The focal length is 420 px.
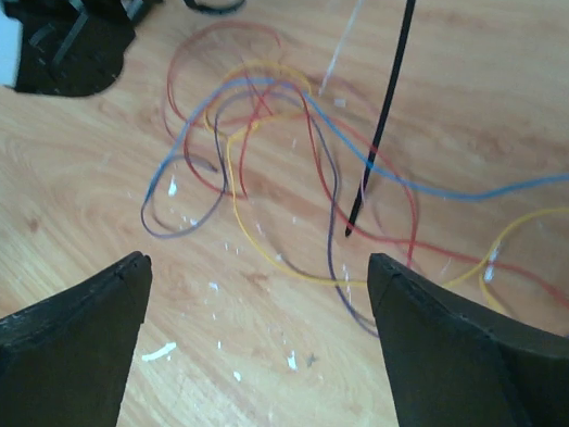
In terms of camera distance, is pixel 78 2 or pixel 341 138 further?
pixel 341 138

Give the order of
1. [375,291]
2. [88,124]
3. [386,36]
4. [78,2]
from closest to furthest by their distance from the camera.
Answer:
[375,291] < [78,2] < [386,36] < [88,124]

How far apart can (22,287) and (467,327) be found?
1.448 feet

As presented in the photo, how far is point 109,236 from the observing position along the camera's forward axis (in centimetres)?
38.1

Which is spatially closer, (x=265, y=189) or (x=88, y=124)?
(x=265, y=189)

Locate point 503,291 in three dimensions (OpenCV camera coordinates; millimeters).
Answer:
(130, 46, 258)

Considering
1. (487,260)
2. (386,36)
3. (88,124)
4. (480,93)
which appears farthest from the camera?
(88,124)

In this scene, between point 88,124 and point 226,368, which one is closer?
point 226,368

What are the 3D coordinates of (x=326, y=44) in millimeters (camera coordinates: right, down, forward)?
(34, -140, 348)

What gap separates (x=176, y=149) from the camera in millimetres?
378

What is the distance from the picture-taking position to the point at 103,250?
0.379m

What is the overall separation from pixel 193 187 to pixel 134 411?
0.185 metres

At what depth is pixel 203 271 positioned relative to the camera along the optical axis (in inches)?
13.21

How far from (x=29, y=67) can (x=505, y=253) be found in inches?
12.25

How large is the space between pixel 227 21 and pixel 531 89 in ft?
0.866

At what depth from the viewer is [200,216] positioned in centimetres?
35.0

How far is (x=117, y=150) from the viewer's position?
1.328 ft

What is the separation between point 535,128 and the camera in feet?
0.901

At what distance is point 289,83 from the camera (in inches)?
13.83

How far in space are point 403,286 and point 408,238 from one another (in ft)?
0.576

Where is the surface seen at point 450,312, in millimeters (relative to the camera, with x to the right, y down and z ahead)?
(36, 21, 94)

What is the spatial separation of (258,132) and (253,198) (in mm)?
58

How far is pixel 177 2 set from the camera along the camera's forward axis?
428 mm
